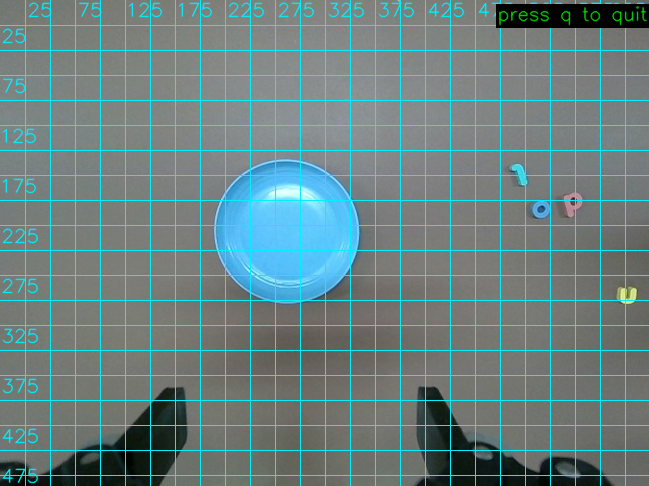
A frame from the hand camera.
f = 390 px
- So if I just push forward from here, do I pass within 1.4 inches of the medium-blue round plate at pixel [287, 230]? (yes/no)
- no
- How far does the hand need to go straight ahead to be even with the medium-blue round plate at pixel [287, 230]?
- about 15.5 inches
